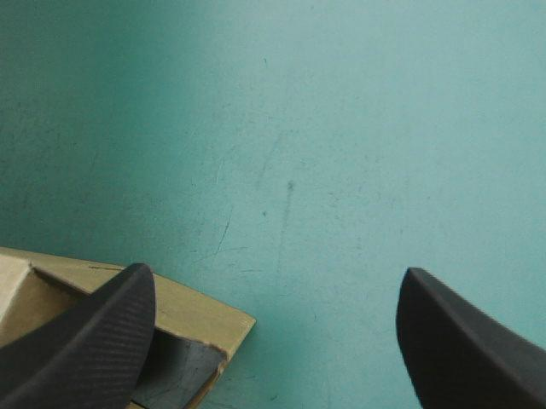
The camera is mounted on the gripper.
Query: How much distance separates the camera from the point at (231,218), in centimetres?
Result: 39.8 centimetres
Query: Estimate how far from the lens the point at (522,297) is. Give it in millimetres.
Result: 378 millimetres
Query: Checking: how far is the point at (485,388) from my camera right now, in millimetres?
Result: 77 millimetres
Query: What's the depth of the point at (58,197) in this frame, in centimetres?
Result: 40.4 centimetres
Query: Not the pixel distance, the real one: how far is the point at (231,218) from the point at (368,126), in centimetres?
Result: 16.8 centimetres
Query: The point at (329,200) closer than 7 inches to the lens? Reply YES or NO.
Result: NO
